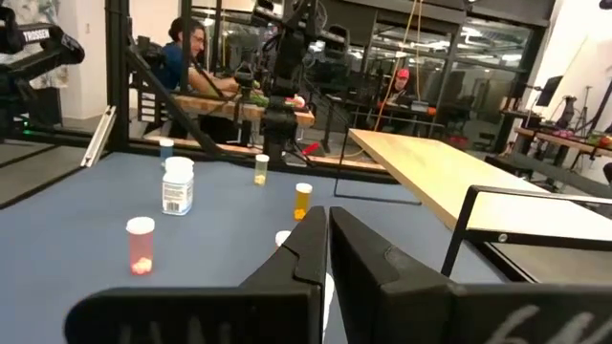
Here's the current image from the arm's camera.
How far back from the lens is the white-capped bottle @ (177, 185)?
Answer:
About 47.8cm.
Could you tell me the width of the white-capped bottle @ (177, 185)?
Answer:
About 4.3cm.
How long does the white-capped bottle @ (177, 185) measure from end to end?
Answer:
About 9.1cm.
